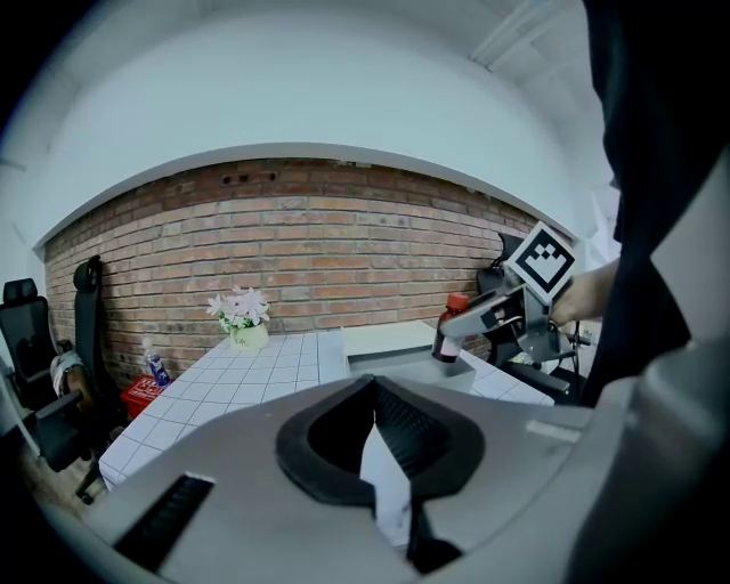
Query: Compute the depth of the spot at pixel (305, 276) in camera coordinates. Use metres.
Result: 0.631 m
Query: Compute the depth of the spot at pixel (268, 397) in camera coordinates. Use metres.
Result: 0.286 m
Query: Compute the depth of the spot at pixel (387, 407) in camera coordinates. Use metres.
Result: 0.088 m
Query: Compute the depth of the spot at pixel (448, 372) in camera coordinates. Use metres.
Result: 0.352 m
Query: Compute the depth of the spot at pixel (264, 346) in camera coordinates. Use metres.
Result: 0.509 m
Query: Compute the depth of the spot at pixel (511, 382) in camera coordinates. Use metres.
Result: 0.291 m
